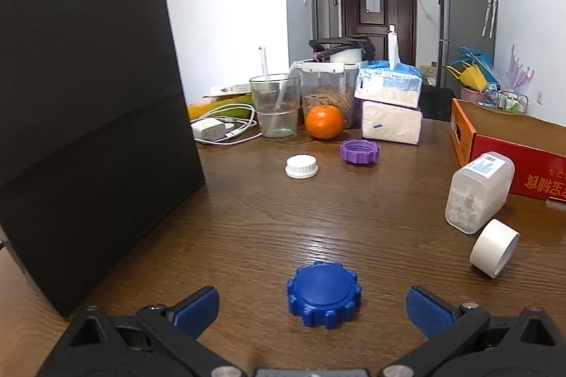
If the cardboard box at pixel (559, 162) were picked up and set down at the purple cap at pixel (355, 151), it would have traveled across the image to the left.
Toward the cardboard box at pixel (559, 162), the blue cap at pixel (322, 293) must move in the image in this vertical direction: up.
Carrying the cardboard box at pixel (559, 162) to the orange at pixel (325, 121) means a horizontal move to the left in the frame.
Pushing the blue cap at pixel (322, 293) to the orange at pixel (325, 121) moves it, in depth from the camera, farther
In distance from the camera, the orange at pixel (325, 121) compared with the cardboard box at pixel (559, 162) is farther.
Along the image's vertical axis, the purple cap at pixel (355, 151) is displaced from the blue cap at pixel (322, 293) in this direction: up.
